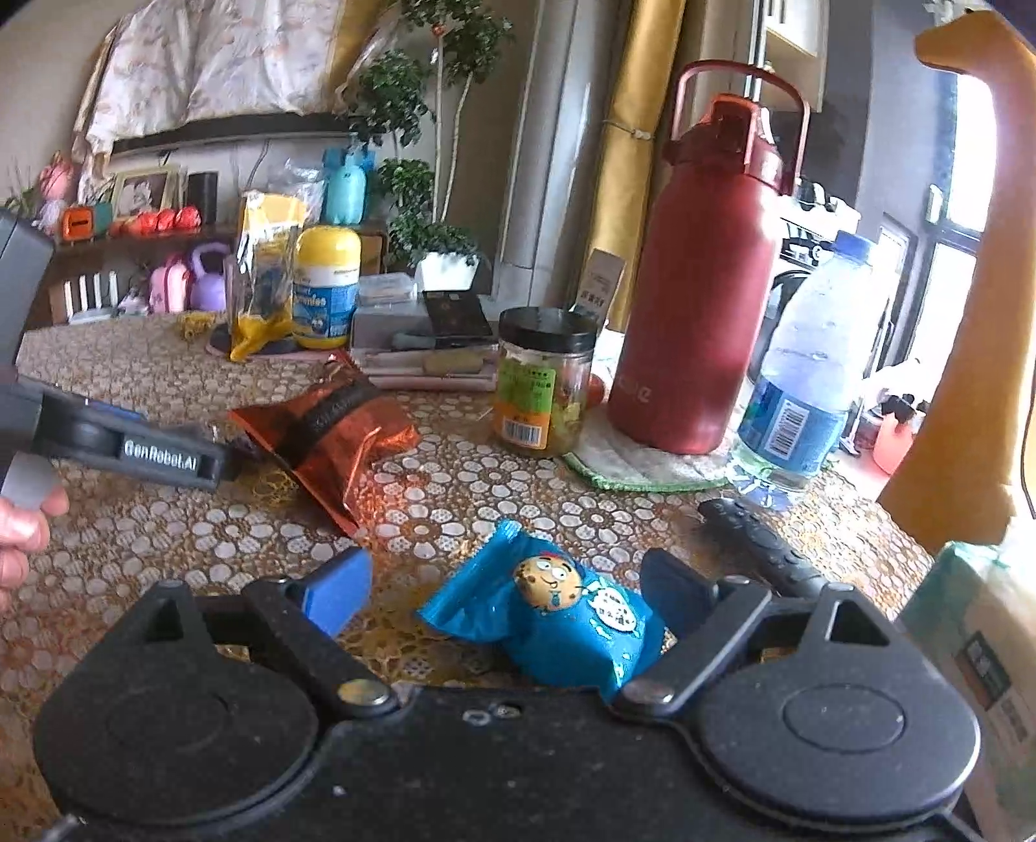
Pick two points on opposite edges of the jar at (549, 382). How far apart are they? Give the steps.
Actual span ≈ 5.5 cm
Edge pixels: (498, 379), (588, 385)
Span in the image = √((588 − 498)² + (385 − 379)²) = 90 px
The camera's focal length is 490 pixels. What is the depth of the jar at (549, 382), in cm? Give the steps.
Depth = focal length × actual span / span in the image = 490 × 5.5 / 90 = 29.9 cm
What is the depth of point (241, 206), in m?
0.323
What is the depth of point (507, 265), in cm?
150.7
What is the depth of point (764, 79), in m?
0.238
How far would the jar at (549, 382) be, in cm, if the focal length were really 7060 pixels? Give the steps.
Depth = focal length × actual span / span in the image = 7060 × 5.5 / 90 = 431.4 cm
